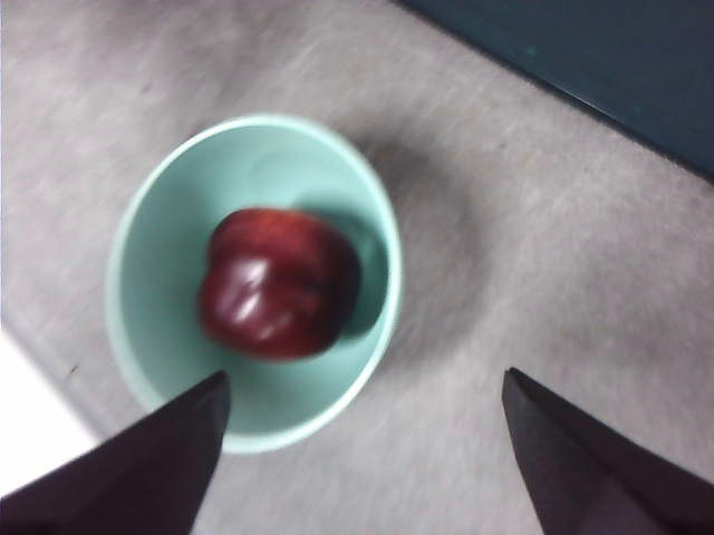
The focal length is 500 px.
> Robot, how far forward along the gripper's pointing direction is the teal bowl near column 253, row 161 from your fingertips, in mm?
102 millimetres
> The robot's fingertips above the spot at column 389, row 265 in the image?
no
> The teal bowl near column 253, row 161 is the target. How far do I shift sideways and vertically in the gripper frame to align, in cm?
4.6 centimetres left / 3.8 centimetres up
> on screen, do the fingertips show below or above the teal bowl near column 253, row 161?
below
